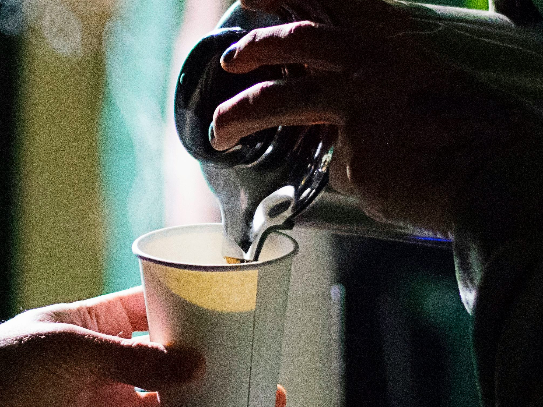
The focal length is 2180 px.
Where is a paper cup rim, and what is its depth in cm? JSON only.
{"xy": [209, 266], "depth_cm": 106.8}
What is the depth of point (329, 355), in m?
1.484
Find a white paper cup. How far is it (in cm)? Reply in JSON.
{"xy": [217, 328], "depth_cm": 108.7}
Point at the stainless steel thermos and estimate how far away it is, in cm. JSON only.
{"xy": [527, 57], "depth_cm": 108.8}
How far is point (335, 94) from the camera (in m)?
0.977
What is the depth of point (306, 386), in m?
1.477
